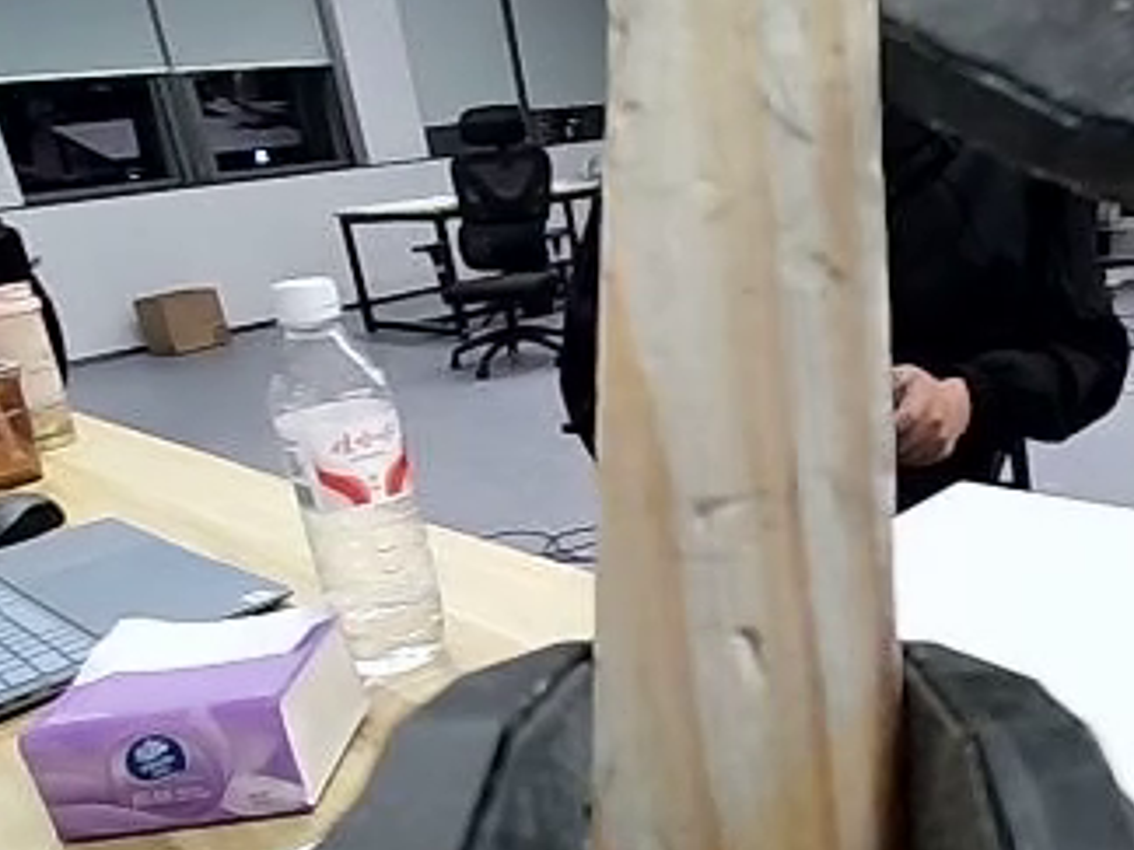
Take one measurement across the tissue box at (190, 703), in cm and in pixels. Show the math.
True size ≈ 10.0 cm
Opposite edges: (182, 628), (205, 823)
Size in the image = √((205 - 182)² + (823 - 628)²) = 196 px
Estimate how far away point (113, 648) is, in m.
0.524
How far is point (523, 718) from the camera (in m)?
0.078
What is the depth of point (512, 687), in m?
0.082
